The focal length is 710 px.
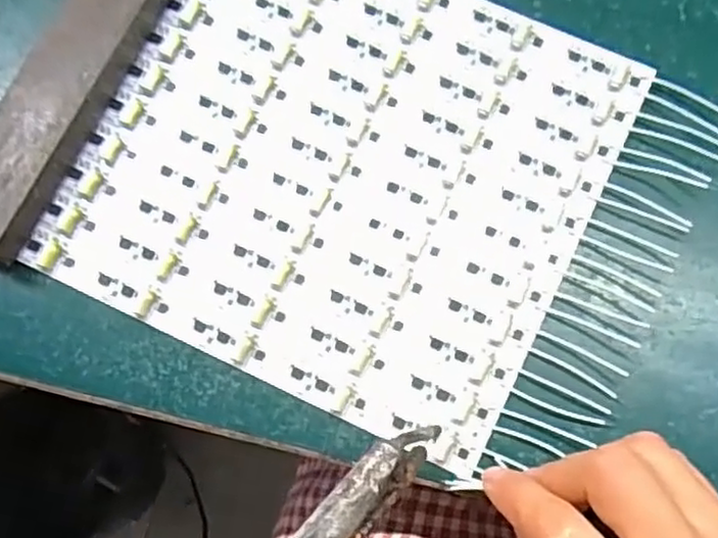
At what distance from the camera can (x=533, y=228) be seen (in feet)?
0.998

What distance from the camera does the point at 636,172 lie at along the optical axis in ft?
1.011

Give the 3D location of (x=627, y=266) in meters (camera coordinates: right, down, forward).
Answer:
(0.114, 0.000, 0.299)

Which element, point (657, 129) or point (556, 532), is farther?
point (657, 129)

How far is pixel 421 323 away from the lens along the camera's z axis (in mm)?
297

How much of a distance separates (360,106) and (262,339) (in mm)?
112

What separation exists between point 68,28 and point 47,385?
5.98 inches

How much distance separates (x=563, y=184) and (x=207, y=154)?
0.155 m

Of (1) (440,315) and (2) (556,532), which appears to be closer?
(2) (556,532)

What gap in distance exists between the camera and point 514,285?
0.978ft

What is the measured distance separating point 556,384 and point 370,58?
0.544ft

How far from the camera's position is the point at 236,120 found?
0.326 metres

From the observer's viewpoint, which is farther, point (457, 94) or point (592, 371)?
point (457, 94)

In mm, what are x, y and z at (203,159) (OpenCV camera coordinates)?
(-68, -47, 323)

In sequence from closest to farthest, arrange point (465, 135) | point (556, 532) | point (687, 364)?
1. point (556, 532)
2. point (687, 364)
3. point (465, 135)

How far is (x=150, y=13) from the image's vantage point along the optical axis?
332 mm

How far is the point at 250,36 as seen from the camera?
336mm

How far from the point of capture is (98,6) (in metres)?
0.321

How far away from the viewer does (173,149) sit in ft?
1.067

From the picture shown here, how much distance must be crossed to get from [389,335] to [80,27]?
0.608ft

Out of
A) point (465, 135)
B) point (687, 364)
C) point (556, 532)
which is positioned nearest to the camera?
point (556, 532)

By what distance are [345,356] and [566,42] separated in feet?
0.561

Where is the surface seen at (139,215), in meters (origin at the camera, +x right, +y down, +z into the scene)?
(-0.095, -0.022, 0.318)
